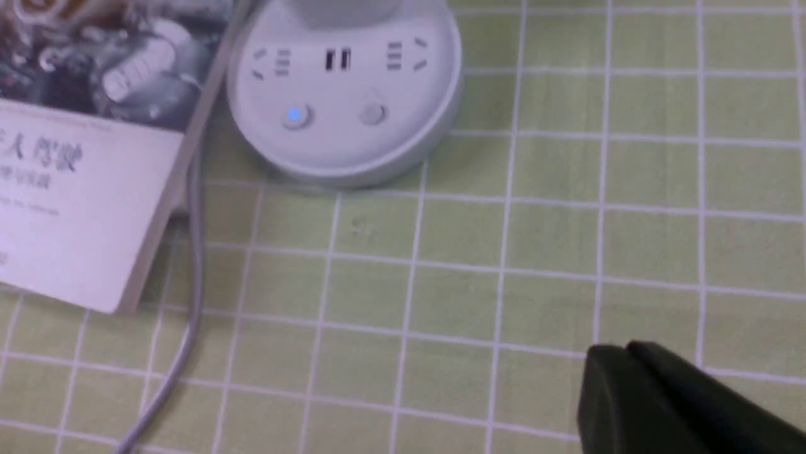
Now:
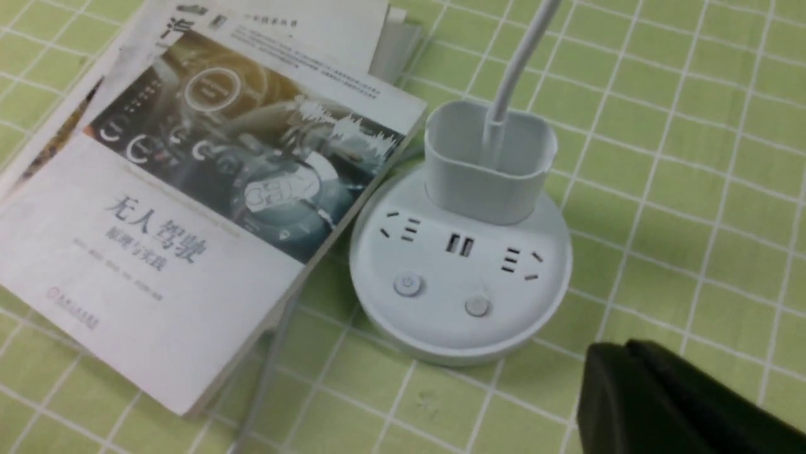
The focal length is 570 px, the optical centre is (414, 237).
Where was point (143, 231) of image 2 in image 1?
[19, 156]
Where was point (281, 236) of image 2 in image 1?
[151, 113]
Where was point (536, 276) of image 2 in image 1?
[425, 62]
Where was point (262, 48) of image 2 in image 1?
out of view
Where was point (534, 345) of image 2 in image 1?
[450, 138]
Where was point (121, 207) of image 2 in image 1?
out of view
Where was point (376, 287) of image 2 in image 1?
[267, 131]
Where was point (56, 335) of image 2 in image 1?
out of view
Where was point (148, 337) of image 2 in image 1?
[58, 253]
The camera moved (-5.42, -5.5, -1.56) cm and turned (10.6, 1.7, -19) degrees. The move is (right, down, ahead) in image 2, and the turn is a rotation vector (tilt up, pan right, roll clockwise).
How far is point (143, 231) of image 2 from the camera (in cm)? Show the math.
Match in image 1: (19, 156)
Lens distortion: small
Without the rotation = (19, 156) rotated by (-10.6, -1.7, 19) degrees = (37, 134)
Disparity in x = 37 - 143 = -106 px
Pixels from centre = 37 - 414 = -377 px
Depth = (focal length * move right - pixels from centre * move ahead) / disparity = (570 * (-5.42) - (-377) * (-1.56)) / (-106) = (-3089.4 - 588.12) / (-106) = -3677.52 / (-106) = 34.7 cm
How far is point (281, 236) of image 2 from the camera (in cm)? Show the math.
Match in image 1: (151, 113)
Lens distortion: small
Without the rotation = (151, 113) rotated by (-10.6, -1.7, 19) degrees = (177, 138)
Disparity in x = 177 - 281 = -104 px
Pixels from centre = 177 - 414 = -237 px
Depth = (focal length * move right - pixels from centre * move ahead) / disparity = (570 * (-5.42) - (-237) * (-1.56)) / (-104) = (-3089.4 - 369.72) / (-104) = -3459.12 / (-104) = 33.3 cm
